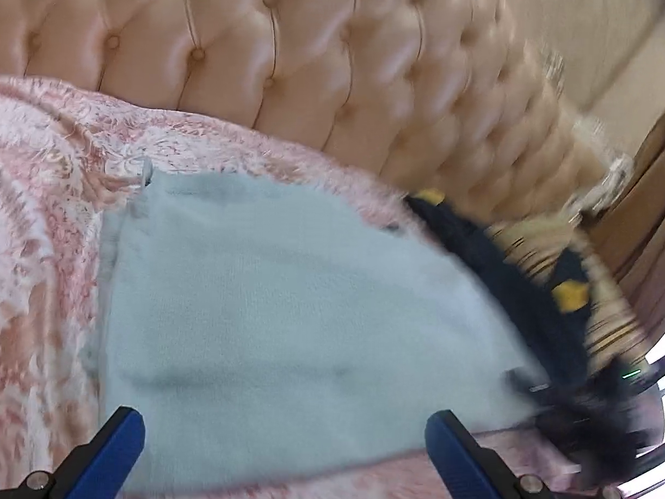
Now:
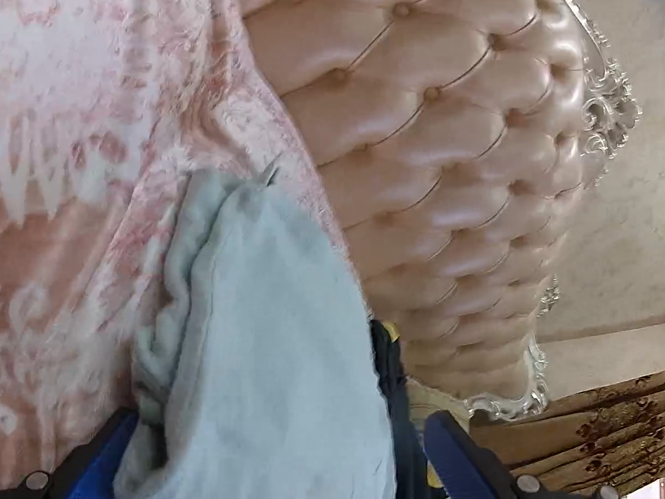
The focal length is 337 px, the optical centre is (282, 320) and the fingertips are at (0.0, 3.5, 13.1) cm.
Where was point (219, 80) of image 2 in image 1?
[94, 152]
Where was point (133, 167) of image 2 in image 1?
[46, 246]
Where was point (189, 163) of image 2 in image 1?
[101, 220]
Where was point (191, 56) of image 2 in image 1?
[58, 157]
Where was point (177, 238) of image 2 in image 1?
[100, 274]
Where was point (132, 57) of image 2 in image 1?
[10, 199]
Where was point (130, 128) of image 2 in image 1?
[31, 229]
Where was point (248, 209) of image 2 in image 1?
[139, 213]
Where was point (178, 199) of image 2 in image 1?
[99, 249]
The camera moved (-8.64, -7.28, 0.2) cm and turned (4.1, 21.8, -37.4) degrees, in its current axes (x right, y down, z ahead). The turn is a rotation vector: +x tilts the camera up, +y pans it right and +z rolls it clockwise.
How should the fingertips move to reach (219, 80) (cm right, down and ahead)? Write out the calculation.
Match in image 1: (94, 152)
Lens distortion: large, but it has little effect on this depth
Corrected for the turn = (94, 152) rotated by (-4.1, -21.8, 37.4) degrees = (87, 4)
Disparity in x = 87 - 219 = -132 px
Pixels from centre = 87 - 282 = -195 px
Depth = (focal length × move right - pixels from centre × move ahead) / disparity = (337 × (-8.64) - (-195) × 0.2) / (-132) = (-2911.68 - (-39)) / (-132) = -2872.68 / (-132) = 21.8 cm
Right of the camera ≈ -5.1 cm
Down from the camera ≈ -19.3 cm
From the fingertips = (right, down, depth) - fingertips = (-5.1, -19.3, 21.8) - (0.0, 3.5, 13.1) = (-5.1, -22.8, 8.7) cm
If I closed now, would that point be between the fingertips? no
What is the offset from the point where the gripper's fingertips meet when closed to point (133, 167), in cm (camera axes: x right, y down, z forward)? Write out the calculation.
Match in image 1: (46, 246)
Lens distortion: too large to triangulate
Depth ≈ 13.0 cm
Right of the camera ≈ -6.8 cm
Down from the camera ≈ -6.9 cm
From the fingertips = (right, down, depth) - fingertips = (-6.8, -6.9, 13.0) - (0.0, 3.5, 13.1) = (-6.8, -10.4, -0.1) cm
If I closed now, would that point be between the fingertips? no
